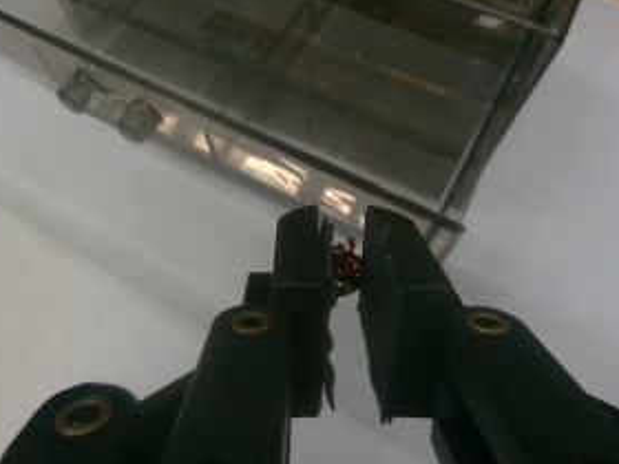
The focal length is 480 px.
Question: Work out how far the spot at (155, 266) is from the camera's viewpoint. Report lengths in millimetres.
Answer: 217 mm

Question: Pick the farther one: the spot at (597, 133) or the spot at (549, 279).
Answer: The spot at (597, 133)

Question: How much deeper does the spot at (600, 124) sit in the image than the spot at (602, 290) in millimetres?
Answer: 38 mm

